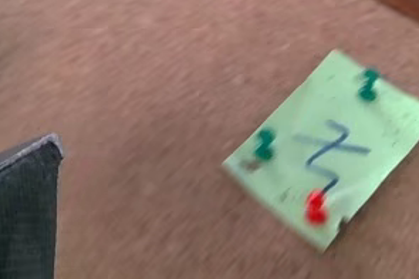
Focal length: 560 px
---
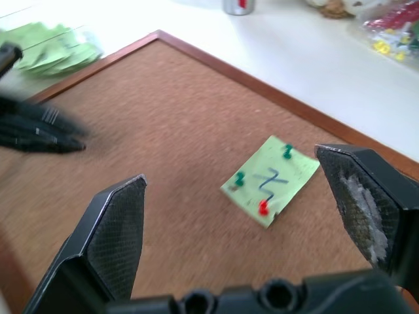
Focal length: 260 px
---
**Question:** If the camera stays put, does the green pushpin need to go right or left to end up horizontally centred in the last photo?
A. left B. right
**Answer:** A. left

